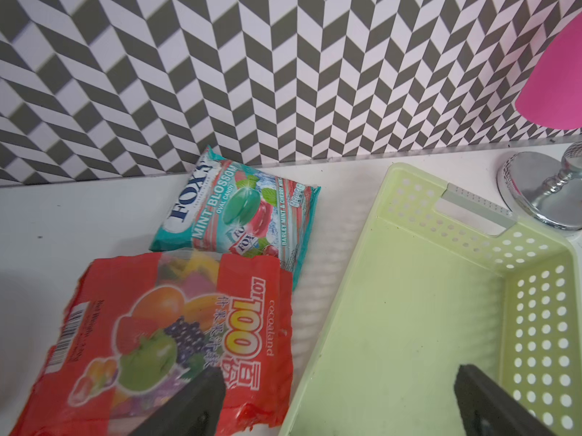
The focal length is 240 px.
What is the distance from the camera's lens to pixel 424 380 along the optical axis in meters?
0.229

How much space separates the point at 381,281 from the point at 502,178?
11.46 inches

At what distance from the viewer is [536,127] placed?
0.403 m

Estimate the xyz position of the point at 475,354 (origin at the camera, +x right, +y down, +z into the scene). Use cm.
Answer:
(20.5, 14.3, 24.0)

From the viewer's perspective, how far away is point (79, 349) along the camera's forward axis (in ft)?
0.661

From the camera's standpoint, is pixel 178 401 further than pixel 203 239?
No

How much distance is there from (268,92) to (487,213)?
0.275 metres

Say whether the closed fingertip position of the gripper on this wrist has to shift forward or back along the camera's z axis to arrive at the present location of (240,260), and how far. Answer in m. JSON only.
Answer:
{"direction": "forward", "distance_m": 0.157}

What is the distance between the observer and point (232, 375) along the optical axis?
0.600ft

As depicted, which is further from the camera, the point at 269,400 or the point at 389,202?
the point at 389,202

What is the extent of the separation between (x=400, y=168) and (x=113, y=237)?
13.50 inches

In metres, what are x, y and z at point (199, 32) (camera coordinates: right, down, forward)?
(-0.079, -0.156, 0.242)

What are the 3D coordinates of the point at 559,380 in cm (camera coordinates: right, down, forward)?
(23.1, 13.1, 17.3)

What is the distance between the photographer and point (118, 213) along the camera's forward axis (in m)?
0.334

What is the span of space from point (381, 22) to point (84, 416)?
393 mm

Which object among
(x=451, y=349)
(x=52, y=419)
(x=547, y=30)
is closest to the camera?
(x=52, y=419)

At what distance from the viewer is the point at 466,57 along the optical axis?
0.283 meters

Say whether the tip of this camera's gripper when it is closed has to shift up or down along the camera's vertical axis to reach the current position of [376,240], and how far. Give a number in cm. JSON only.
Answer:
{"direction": "up", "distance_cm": 2.6}

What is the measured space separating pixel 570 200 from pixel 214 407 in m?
0.542

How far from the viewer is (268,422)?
17.9 centimetres

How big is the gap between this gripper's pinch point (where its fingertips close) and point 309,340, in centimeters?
17.0

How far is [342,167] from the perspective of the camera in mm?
378

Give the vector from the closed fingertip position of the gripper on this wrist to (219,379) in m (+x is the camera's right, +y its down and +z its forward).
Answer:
(-0.037, -0.004, -0.008)

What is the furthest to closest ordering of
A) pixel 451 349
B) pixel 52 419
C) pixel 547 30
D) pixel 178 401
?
pixel 547 30 → pixel 451 349 → pixel 52 419 → pixel 178 401

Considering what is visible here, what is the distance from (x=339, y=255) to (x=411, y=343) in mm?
121

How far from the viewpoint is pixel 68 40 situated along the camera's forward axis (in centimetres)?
24.0

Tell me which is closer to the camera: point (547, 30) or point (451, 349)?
point (451, 349)
